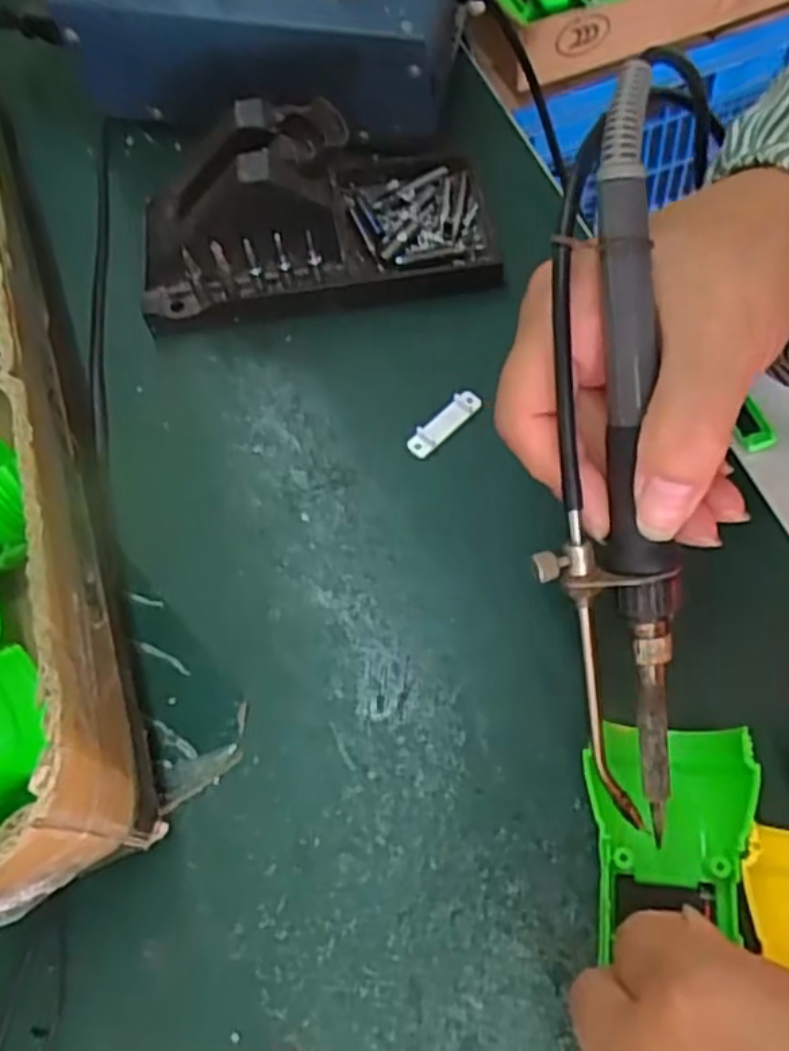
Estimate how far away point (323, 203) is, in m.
0.341
